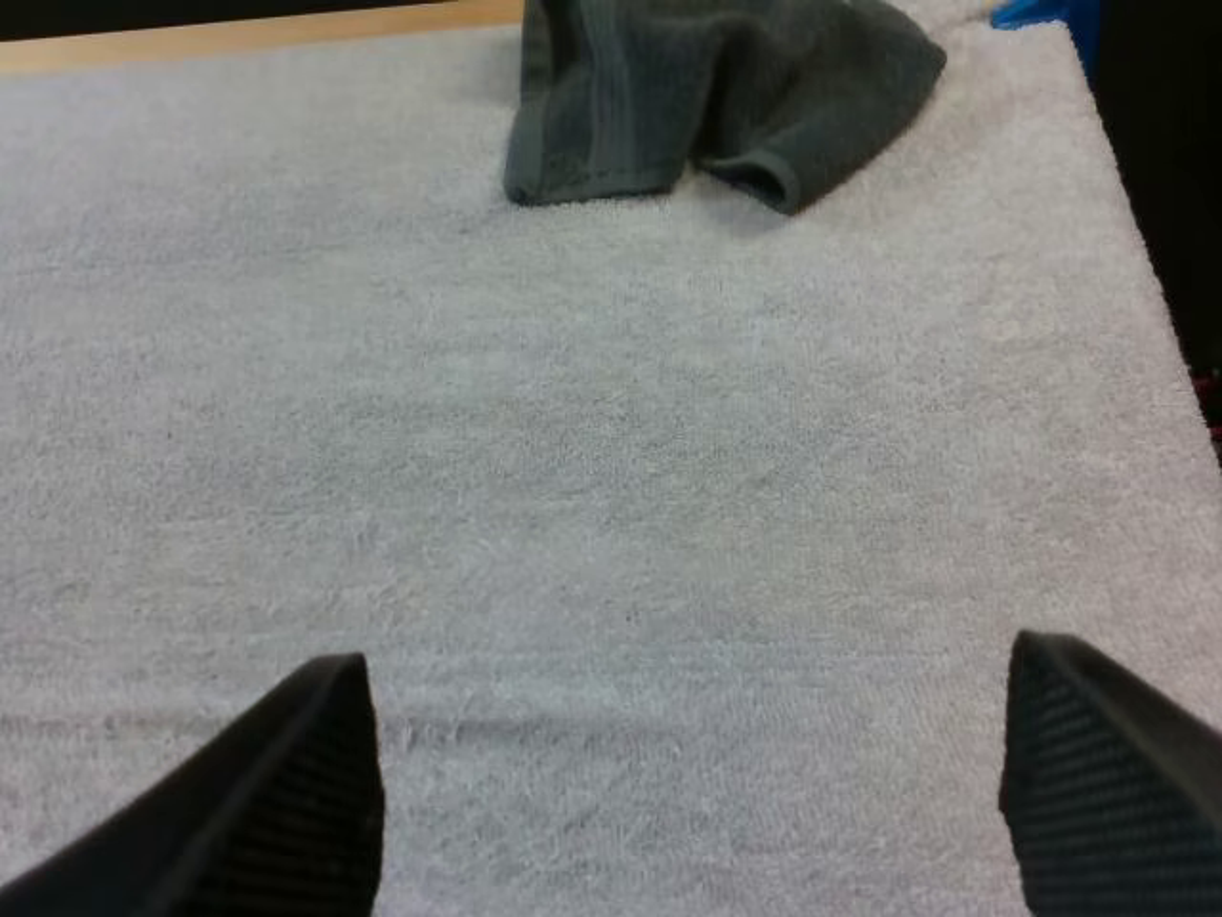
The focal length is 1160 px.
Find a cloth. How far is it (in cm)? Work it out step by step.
Pixel: (778, 94)
Opposite edges: (520, 106), (919, 106)
Size in the image = 919 − 520 = 399 px
Real size ≈ 19.2 cm
Distance = focal length × real size / size in the image = 1160 × 19.2 / 399 = 55.8 cm
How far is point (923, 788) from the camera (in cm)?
33.2
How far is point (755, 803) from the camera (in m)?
0.34
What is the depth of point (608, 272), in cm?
49.9
